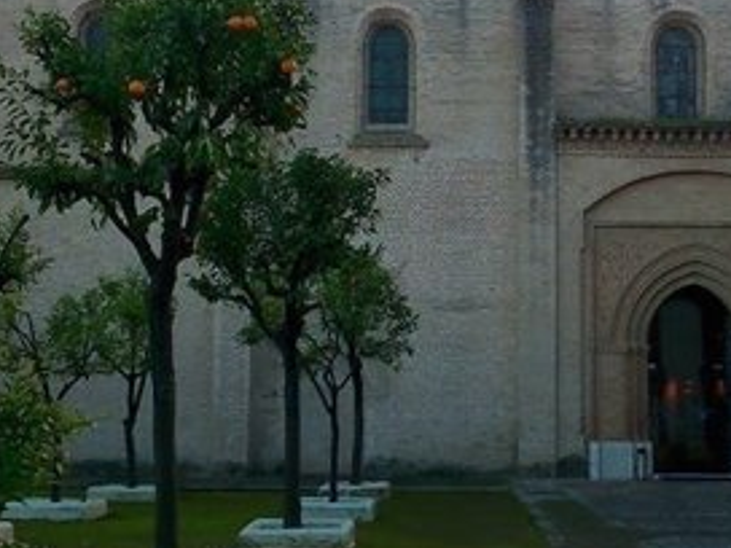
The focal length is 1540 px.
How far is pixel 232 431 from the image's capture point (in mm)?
29612

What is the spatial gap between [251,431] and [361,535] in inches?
502

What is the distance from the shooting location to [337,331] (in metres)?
21.7

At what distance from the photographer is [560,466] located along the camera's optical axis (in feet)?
94.1

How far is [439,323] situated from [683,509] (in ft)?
28.2

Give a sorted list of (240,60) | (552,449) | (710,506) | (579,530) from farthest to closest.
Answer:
(552,449)
(710,506)
(579,530)
(240,60)

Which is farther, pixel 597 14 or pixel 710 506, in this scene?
pixel 597 14

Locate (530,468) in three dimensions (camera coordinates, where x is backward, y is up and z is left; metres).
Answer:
(-28.61, -3.63, -3.08)

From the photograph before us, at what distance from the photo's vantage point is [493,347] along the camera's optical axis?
2915cm

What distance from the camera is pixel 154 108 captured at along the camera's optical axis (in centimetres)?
1050

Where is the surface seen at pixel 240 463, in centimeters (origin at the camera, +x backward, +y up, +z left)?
(-2949, -359, 235)

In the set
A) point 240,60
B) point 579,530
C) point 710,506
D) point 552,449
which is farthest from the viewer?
point 552,449

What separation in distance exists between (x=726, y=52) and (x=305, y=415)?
1084 centimetres

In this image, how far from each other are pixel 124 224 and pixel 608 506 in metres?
12.8

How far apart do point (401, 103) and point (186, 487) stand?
8557 millimetres

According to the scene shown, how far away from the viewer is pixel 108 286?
23913mm

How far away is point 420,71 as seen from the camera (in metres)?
30.0

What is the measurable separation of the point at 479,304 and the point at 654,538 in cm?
1263

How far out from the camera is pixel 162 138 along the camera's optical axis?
1048 centimetres

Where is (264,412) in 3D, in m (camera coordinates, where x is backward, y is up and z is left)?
(-29.99, -2.67, 1.93)

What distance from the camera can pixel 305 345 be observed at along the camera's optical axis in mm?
24089

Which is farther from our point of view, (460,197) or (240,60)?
(460,197)
